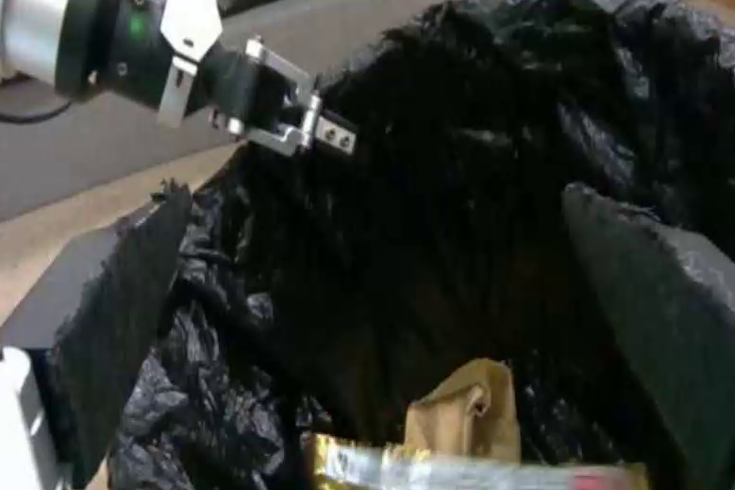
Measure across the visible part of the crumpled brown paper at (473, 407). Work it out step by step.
Physical size ≈ 7.9 cm
Edge pixels: (414, 401), (516, 413)
Size in the image = √((516 − 414)² + (413 − 401)²) = 103 px
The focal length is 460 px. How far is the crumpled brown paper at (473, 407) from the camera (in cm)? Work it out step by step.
Distance from the camera = focal length × physical size / size in the image = 460 × 7.9 / 103 = 35.3 cm
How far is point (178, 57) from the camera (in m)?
0.230
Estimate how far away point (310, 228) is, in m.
0.317
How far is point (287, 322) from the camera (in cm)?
31.1
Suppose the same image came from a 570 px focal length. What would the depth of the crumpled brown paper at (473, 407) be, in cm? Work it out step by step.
Distance from the camera = focal length × physical size / size in the image = 570 × 7.9 / 103 = 43.7 cm
